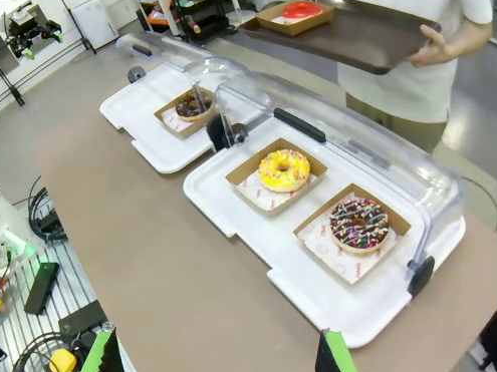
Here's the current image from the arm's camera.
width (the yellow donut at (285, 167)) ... 4 inches.
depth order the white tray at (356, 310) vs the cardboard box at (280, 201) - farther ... The cardboard box.
